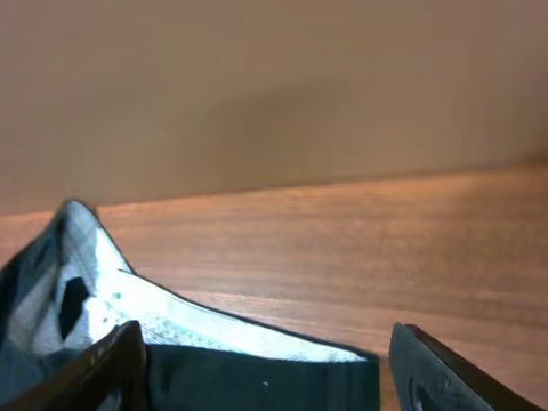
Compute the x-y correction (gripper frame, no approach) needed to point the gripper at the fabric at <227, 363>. Left 1.4 inches, down 5.4 inches.
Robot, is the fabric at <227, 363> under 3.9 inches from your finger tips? No.
